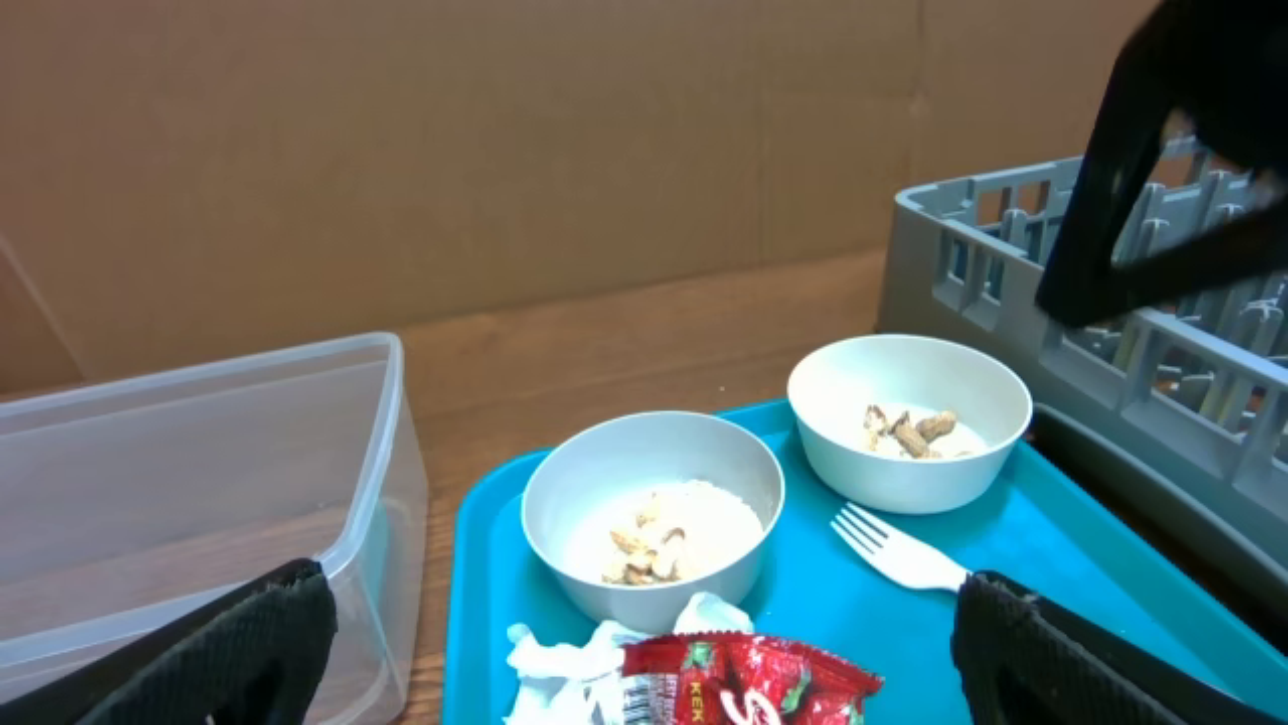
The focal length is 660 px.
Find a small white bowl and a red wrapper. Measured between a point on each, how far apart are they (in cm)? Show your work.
Small white bowl: pixel (896, 371), depth ≈ 39.7 cm
Red wrapper: pixel (721, 677), depth ≈ 19.2 cm
Offset across the image ≈ 15.7 cm
Depth offset = 39.7 - 19.2 = 20.5 cm
Distance = sqrt(offset across the image^2 + depth offset^2) = sqrt(15.7^2 + 20.5^2) = 25.8 cm
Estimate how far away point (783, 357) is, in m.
0.487
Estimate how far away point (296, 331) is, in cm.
60.5
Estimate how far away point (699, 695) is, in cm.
19.3
